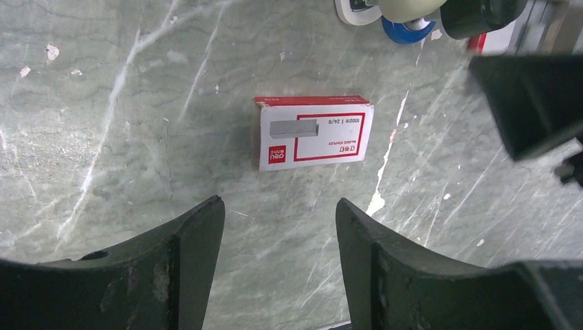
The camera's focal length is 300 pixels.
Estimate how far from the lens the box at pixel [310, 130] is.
16.3 centimeters.
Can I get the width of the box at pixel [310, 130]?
3.9 centimeters.
